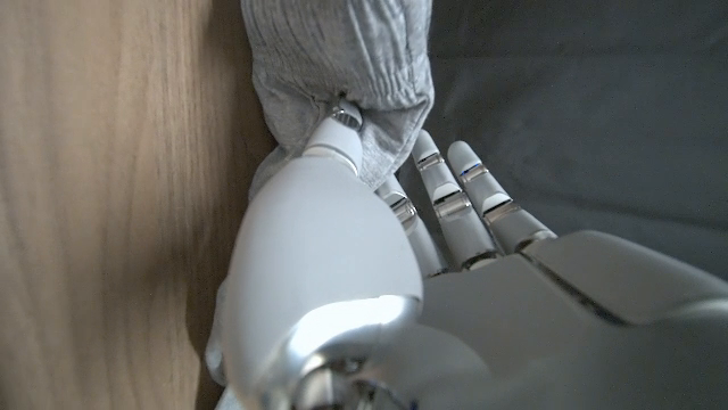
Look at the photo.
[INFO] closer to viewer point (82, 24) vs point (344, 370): point (344, 370)
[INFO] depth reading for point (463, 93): 430 mm
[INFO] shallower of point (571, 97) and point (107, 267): point (107, 267)
